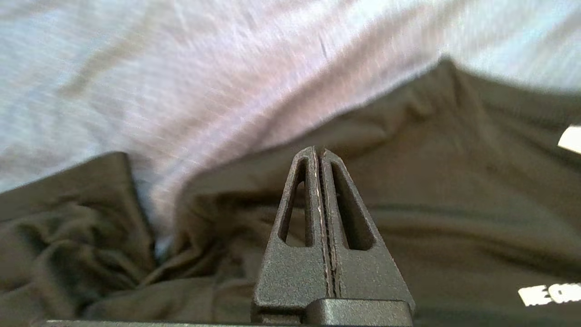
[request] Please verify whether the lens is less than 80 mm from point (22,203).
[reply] No
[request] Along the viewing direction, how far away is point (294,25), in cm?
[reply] 22.7 cm
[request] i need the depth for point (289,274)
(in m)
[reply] 0.075 m
